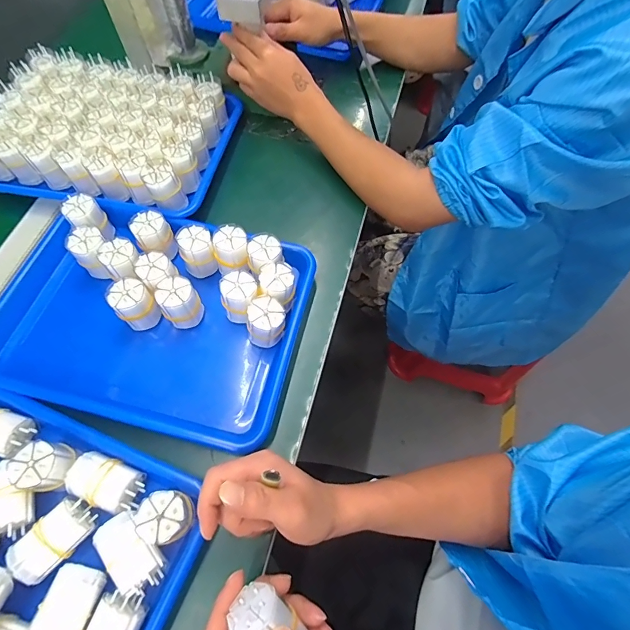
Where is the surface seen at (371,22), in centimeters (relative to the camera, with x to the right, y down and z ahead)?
(9.4, -49.0, 64.5)

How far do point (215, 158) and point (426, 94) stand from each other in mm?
1373

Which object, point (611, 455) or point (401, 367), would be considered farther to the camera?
point (401, 367)

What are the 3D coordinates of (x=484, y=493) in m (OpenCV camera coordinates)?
(0.172, 0.181, 0.391)

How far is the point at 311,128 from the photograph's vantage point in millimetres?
533

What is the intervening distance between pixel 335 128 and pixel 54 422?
0.475 meters

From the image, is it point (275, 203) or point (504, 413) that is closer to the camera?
point (275, 203)

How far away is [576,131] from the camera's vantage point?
348mm

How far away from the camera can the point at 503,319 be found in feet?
2.345

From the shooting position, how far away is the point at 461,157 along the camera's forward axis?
415 millimetres

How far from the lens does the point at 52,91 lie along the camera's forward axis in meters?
0.532

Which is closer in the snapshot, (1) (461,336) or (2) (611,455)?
(2) (611,455)

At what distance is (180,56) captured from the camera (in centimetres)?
61.2

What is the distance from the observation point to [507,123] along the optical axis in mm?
379

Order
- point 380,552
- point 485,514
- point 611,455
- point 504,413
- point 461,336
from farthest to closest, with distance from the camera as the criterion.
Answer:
1. point 504,413
2. point 461,336
3. point 380,552
4. point 485,514
5. point 611,455

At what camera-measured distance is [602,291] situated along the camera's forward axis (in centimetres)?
65.5

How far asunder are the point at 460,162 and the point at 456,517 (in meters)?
0.368

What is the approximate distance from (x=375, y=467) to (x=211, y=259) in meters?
0.886

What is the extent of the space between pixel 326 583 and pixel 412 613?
0.103 meters

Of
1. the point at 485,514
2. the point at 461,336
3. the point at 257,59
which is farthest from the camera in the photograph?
the point at 461,336

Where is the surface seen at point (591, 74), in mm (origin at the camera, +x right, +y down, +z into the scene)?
(228, -198, 317)

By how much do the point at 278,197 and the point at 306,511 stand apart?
1.341 feet

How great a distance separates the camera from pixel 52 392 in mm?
395
